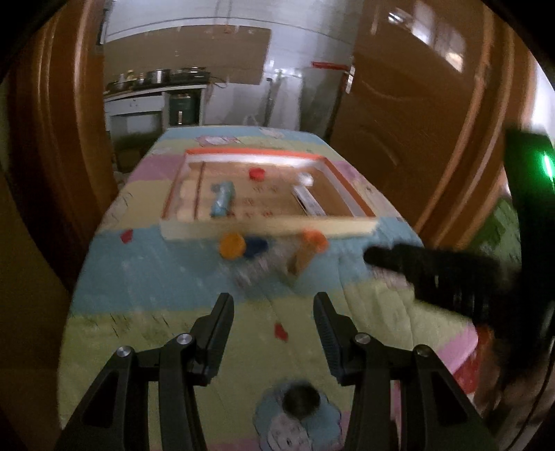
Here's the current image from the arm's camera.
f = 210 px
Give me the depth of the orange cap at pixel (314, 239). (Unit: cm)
26.1cm
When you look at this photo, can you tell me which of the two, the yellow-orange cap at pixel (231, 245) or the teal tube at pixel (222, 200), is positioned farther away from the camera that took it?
the teal tube
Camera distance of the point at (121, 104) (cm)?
107.0cm
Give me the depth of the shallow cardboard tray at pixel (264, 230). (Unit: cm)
25.6cm
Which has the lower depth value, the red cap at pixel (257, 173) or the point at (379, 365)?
the point at (379, 365)
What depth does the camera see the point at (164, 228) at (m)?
0.221m
